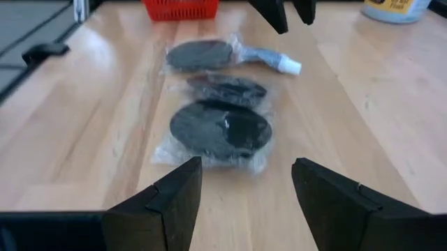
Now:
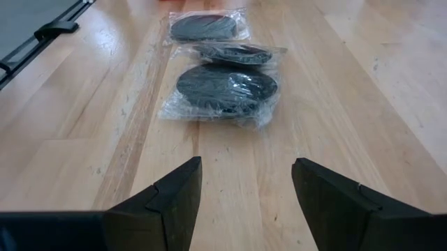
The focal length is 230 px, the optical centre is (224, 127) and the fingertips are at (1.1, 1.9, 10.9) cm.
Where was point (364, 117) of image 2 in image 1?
[356, 162]
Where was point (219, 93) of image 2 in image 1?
[213, 137]
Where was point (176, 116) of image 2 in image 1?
[168, 161]
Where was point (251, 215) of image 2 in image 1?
out of view
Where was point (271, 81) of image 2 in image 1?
[265, 125]
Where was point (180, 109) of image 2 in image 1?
[172, 154]
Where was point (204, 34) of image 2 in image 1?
[200, 63]
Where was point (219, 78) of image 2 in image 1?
[213, 119]
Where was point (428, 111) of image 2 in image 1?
[418, 157]
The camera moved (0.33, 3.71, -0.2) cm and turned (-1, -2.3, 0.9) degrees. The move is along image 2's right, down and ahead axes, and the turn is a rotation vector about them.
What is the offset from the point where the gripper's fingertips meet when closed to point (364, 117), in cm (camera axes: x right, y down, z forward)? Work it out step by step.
In image 1: (356, 162)
Lens distortion: small
Without the rotation = (356, 162) rotated by (1, 2.3, -0.9) degrees = (369, 157)
Parallax in y = 157 − 117 = 40 px
Pixels from centre = 157 − 127 = 30 px
Depth = (focal length × move down − pixels from centre × move ahead) / parallax = (230 × 3.71 − 30 × (-0.2)) / 40 = (853.3 − (-6)) / 40 = 859.3 / 40 = 21.5 cm
Right of the camera ≈ 13.3 cm
Down from the camera ≈ -0.9 cm
Offset = (right, down, depth) − fingertips = (13.3, -0.9, 21.5) − (1.1, 1.9, 10.9) = (12.2, -2.8, 10.6) cm
Would closing now pinch that exact spot? no
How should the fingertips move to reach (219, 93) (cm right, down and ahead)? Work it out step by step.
In image 1: (213, 137)
Lens distortion: small
Without the rotation = (213, 137) rotated by (1, 2.3, -0.9) degrees = (222, 133)
Parallax in y = 133 − 93 = 40 px
Pixels from centre = 133 − 127 = 6 px
Depth = (focal length × move down − pixels from centre × move ahead) / parallax = (230 × 3.71 − 6 × (-0.2)) / 40 = (853.3 − (-1.2)) / 40 = 854.5 / 40 = 21.4 cm
Right of the camera = (x − centre x) × depth / focal length = (219 − 224) × 21.4 / 230 = -0.5 cm
Down from the camera = (y − centre y) × depth / focal length = (93 − 127) × 21.4 / 230 = -3.2 cm
Offset = (right, down, depth) − fingertips = (-0.5, -3.2, 21.4) − (1.1, 1.9, 10.9) = (-1.6, -5.1, 10.5) cm
Would closing now pinch that exact spot? no
